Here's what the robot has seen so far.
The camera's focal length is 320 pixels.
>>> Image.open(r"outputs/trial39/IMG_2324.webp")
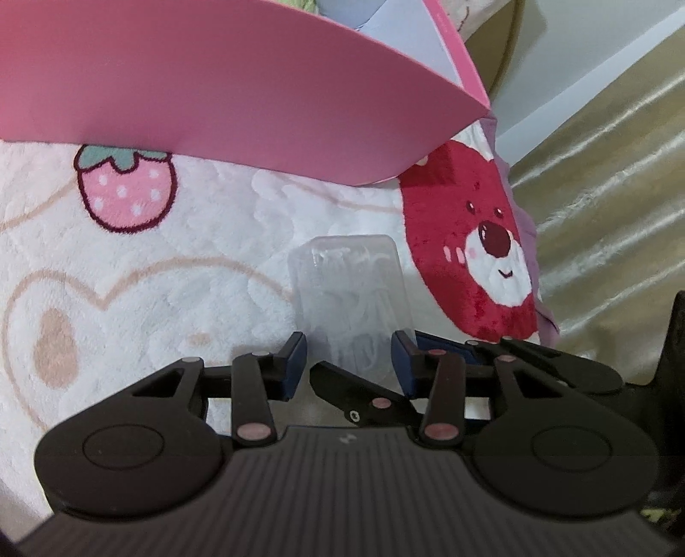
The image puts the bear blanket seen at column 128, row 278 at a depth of 0.13 m.
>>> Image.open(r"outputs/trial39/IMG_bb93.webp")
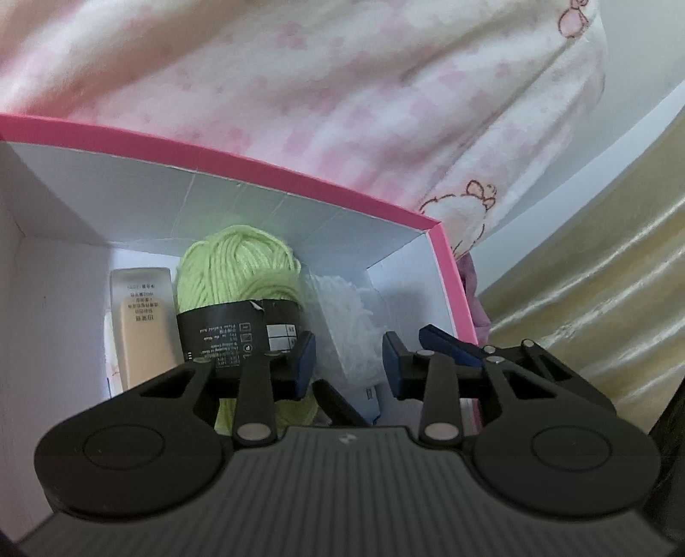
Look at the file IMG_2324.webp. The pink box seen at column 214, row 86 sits 0.12 m from the camera.
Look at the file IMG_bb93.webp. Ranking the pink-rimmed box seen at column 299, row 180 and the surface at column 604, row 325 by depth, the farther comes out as the surface at column 604, row 325.
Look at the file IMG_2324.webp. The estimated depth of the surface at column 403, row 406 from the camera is 0.10 m.
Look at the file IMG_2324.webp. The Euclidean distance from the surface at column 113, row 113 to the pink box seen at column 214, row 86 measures 0.06 m.
